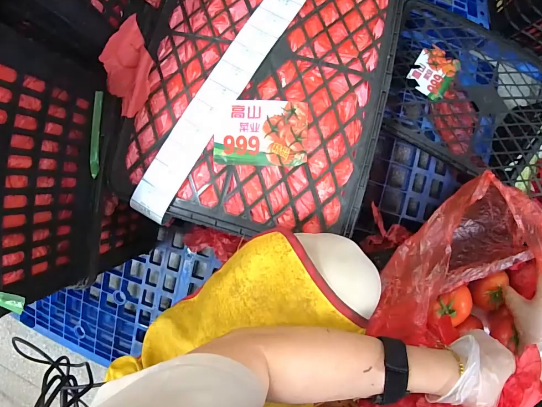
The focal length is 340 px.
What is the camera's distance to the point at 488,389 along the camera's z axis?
0.24 metres

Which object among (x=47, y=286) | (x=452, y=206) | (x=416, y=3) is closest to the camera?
(x=47, y=286)

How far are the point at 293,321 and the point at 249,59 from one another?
328mm

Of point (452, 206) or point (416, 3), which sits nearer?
point (452, 206)

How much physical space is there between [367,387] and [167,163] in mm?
350

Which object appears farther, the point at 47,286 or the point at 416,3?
the point at 416,3

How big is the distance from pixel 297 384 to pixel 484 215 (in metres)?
0.42

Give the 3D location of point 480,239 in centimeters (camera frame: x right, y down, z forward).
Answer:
(34.9, 5.5, 48.4)

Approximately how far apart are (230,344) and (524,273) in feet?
1.58

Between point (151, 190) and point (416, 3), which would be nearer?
point (151, 190)

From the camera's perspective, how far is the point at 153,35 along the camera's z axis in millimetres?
423

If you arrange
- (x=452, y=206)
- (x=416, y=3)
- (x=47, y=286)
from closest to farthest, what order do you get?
(x=47, y=286), (x=452, y=206), (x=416, y=3)

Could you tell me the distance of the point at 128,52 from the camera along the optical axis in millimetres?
417

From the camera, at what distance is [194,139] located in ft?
1.41

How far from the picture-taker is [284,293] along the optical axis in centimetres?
30.7

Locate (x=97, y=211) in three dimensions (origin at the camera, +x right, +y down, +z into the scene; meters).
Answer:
(-0.245, 0.009, 0.438)

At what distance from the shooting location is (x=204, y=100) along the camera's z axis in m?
0.43

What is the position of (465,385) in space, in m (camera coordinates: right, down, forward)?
(0.177, 0.157, 0.235)

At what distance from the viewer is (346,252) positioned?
0.33 metres

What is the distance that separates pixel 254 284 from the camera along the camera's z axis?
1.064 ft

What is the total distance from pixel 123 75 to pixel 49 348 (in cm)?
98.5

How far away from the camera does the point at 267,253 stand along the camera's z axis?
0.33 meters

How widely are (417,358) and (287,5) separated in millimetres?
452
